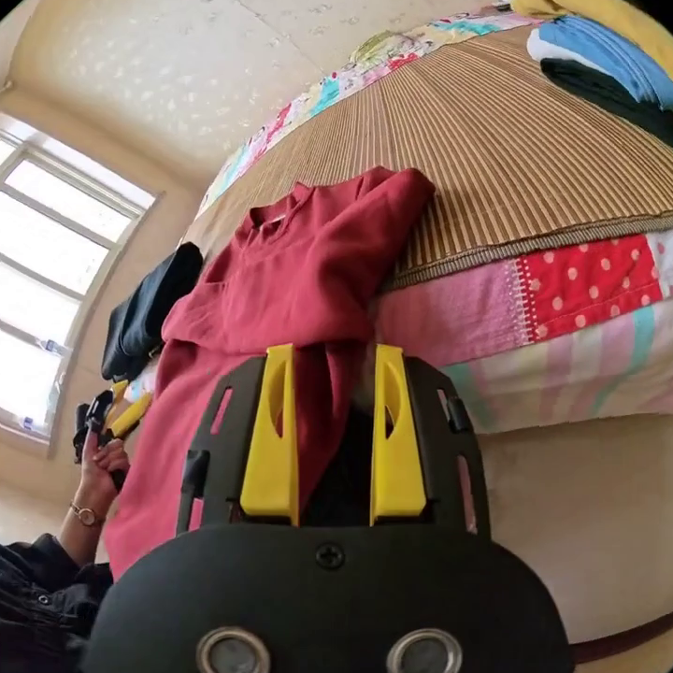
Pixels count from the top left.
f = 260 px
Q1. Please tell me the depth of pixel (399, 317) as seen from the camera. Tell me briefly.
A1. Looks like 23.7 centimeters.

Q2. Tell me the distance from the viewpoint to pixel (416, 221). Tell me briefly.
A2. About 26.0 centimeters.

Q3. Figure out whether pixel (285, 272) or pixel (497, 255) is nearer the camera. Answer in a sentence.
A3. Pixel (497, 255) is nearer the lens.

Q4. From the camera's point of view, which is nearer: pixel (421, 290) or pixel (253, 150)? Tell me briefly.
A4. Pixel (421, 290), by the look of it.

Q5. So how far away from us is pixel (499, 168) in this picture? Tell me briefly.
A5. Estimated at 21.8 centimeters.

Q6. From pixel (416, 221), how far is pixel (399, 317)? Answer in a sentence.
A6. They're about 11.2 centimeters apart.

